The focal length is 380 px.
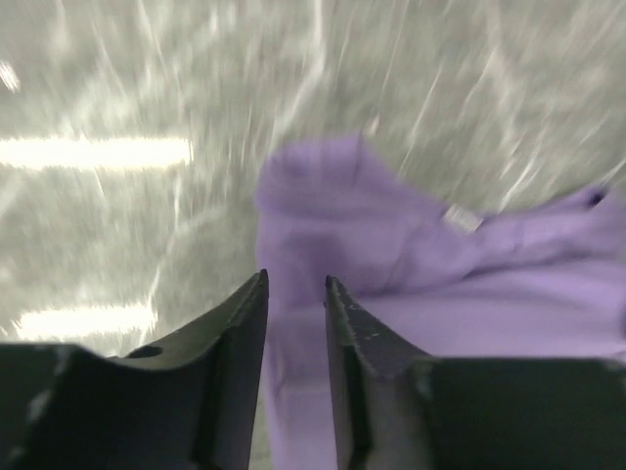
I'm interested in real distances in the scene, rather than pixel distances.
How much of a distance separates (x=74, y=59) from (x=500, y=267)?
25.3 cm

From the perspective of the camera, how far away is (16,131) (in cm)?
17.4

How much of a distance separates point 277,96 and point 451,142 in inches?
4.24

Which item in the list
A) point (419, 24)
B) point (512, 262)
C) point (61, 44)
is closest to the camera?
point (61, 44)

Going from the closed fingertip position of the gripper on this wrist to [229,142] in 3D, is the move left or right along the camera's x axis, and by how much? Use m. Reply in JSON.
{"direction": "left", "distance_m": 0.037}

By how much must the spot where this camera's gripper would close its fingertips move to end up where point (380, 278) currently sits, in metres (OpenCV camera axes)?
(0.044, 0.005, 0.062)

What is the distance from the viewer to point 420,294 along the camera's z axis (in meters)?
0.217

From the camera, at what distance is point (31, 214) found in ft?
0.593

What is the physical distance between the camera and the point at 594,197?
0.258 metres

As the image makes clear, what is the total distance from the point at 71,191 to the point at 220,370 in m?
0.157

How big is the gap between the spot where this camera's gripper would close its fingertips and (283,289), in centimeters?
5.7

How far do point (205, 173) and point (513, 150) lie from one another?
18.9 cm

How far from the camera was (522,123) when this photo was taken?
0.240 meters

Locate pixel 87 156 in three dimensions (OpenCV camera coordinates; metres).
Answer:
(-0.108, -0.039, 0.183)

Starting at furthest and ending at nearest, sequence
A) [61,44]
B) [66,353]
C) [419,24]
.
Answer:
1. [419,24]
2. [61,44]
3. [66,353]

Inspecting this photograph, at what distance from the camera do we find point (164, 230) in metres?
0.197

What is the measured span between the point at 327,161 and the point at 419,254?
0.073 m

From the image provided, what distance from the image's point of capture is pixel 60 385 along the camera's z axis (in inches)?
1.27

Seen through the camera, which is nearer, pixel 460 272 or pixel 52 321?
pixel 52 321

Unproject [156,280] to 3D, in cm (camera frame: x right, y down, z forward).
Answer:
(-8.1, 2.2, 20.0)

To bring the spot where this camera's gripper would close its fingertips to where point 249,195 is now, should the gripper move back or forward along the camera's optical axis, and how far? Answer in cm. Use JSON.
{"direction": "forward", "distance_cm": 5.6}

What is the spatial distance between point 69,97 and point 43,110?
1.3 centimetres

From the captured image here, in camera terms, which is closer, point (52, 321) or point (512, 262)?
point (52, 321)

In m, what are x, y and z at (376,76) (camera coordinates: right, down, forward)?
(0.036, -0.089, 0.212)

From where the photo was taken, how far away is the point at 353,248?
20.8 cm

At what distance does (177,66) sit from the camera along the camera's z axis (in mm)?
187

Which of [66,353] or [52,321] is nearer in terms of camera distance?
[66,353]
